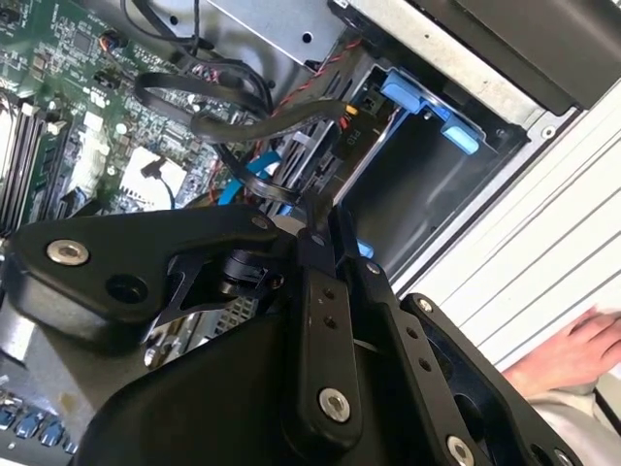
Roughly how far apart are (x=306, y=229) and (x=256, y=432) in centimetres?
7.3

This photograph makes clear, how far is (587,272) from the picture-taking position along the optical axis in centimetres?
37.3

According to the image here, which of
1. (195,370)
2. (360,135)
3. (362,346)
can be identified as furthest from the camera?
(360,135)

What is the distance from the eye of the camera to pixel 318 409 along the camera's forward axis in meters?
0.064

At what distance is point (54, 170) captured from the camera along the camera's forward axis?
0.325 metres

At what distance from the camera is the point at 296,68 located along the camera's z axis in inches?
11.31

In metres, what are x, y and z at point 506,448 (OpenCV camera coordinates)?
(0.042, 0.046, 0.081)

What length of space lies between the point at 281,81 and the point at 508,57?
19.1 cm

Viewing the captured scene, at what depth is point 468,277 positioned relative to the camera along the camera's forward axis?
1.251ft

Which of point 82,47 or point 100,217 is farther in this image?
point 82,47

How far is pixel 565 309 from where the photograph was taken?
0.401 metres

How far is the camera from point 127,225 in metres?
0.084

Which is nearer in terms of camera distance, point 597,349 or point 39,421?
point 39,421

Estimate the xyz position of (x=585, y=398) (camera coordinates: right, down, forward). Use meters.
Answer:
(0.613, 0.371, 0.843)

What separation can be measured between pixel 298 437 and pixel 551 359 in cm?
63.3

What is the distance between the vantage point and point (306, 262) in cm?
10.7
